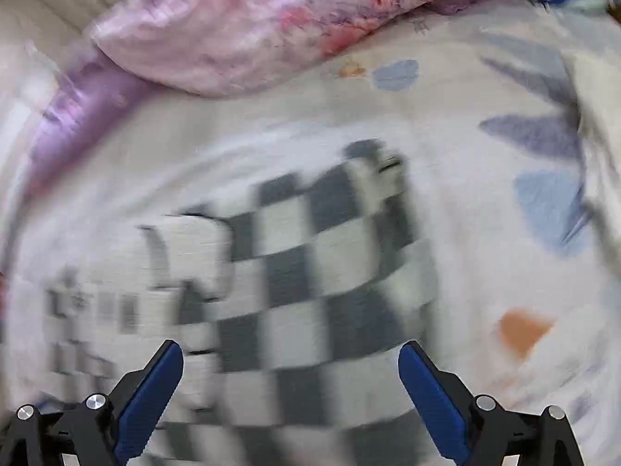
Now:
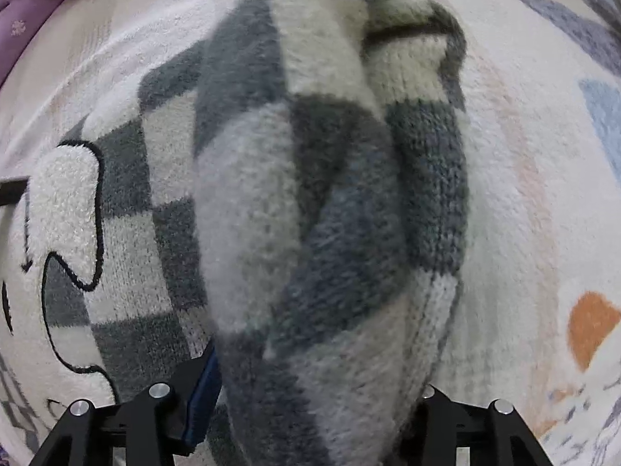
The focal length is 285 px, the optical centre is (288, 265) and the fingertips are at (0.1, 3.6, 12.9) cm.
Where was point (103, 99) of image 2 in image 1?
[218, 192]
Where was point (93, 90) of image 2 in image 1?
[207, 183]
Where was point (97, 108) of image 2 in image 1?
[214, 197]
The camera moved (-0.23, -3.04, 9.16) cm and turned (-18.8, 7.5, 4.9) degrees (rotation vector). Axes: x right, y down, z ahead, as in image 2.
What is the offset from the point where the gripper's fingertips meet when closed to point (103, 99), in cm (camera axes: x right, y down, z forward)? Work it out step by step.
Match in image 1: (218, 192)
Lens distortion: too large to triangulate
Estimated depth ≈ 13.7 cm
Right of the camera ≈ -12.4 cm
Down from the camera ≈ -11.1 cm
Offset = (right, down, depth) − fingertips = (-12.4, -11.1, 13.7) − (0.1, 3.6, 12.9) = (-12.5, -14.7, 0.8) cm
Between the fingers? no
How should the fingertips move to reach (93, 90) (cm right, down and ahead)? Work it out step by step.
Match in image 1: (207, 183)
Lens distortion: too large to triangulate
Estimated depth ≈ 14.2 cm
Right of the camera ≈ -14.3 cm
Down from the camera ≈ -12.8 cm
Offset = (right, down, depth) − fingertips = (-14.3, -12.8, 14.2) − (0.1, 3.6, 12.9) = (-14.4, -16.4, 1.3) cm
Between the fingers? no
